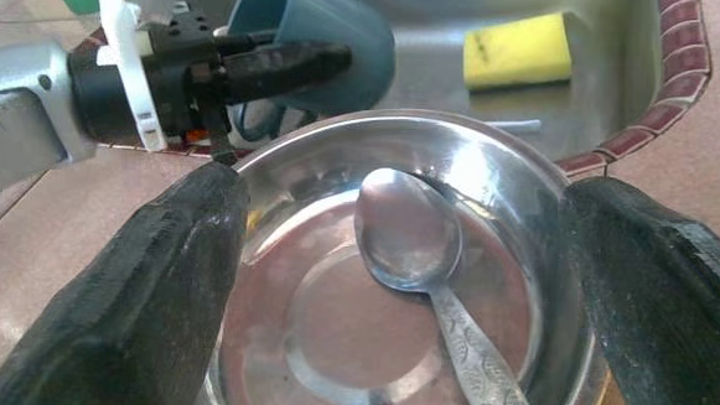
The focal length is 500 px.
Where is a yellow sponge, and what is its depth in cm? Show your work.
Location: (526, 51)
Opposite edges: (463, 60), (566, 45)
Apparent span = sqrt((566 - 463)**2 + (60 - 45)**2) = 104 px
True span ~ 9.0 cm
Depth = focal length * true span / apparent span = 500 * 9.0 / 104 = 43.3 cm
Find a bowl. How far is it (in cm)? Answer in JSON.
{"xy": [330, 373], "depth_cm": 16.9}
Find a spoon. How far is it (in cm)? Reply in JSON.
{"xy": [407, 228], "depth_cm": 19.0}
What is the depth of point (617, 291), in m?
0.08
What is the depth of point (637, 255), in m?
0.07
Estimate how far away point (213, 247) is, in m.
0.08
